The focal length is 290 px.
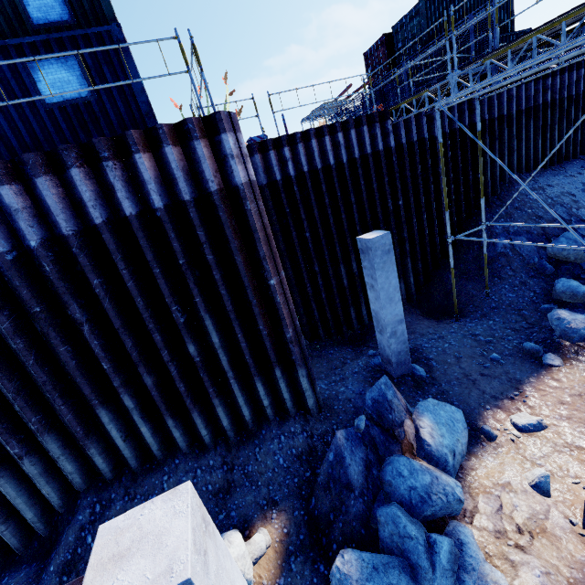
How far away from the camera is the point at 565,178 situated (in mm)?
12852

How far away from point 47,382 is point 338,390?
6.78 m

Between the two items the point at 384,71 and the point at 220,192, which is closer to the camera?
the point at 220,192

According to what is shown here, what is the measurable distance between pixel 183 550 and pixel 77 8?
1208 cm

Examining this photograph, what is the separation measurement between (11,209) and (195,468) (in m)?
5.89

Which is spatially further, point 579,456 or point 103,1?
point 103,1

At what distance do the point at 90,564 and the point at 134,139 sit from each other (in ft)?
17.5

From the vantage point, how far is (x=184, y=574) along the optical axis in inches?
60.1

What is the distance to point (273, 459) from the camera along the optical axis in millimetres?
6629

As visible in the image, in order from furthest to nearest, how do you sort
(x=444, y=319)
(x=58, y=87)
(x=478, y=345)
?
(x=444, y=319) → (x=478, y=345) → (x=58, y=87)

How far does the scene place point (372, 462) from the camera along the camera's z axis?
17.8 ft

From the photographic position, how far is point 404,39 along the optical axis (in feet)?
54.5

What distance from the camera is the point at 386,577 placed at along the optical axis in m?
4.08

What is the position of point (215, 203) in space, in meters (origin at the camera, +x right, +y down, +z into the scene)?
(-1.44, -1.66, 5.46)

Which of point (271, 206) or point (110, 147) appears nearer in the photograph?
point (110, 147)

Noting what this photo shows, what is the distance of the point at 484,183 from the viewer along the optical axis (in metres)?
12.5

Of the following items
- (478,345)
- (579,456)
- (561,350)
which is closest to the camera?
(579,456)

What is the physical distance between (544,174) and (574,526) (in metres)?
14.2

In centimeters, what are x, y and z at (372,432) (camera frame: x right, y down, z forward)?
(156, 275, 572)

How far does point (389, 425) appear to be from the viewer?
19.5 ft

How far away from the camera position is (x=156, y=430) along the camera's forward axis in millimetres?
6270

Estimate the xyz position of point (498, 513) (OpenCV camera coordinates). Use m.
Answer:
(3.44, 3.68, 4.88)

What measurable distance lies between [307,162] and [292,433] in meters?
8.32
